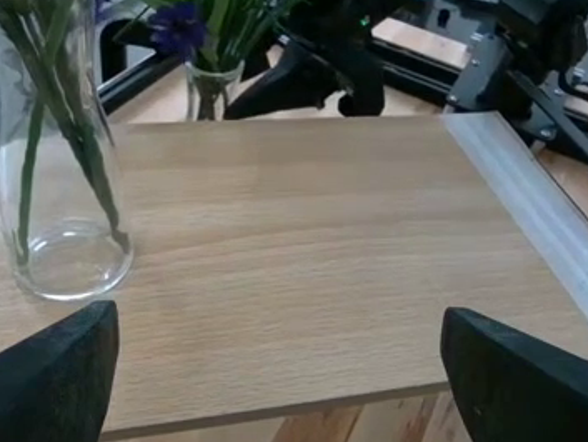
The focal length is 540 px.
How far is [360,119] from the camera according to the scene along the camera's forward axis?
38.4 cm

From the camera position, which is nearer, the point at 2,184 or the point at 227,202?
the point at 2,184

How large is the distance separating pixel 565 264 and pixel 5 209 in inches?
11.53

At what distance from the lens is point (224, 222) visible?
29.0 centimetres

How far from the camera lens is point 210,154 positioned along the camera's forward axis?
328mm

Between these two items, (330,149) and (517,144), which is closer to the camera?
(330,149)

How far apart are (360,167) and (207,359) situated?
16.7cm

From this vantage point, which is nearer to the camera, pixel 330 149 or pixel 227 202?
pixel 227 202

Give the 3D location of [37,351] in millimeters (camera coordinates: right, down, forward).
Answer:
(-39, 19, 77)

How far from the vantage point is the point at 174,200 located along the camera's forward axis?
0.295 meters

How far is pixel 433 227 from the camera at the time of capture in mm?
319

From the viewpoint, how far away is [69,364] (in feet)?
0.253

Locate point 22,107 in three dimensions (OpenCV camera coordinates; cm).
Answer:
(-9.6, -4.0, 18.4)

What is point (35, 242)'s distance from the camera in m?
0.230

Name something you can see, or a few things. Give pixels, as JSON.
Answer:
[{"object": "clear glass vase", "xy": [42, 145]}]

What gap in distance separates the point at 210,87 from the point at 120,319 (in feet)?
0.708

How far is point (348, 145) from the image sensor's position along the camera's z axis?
0.359 metres
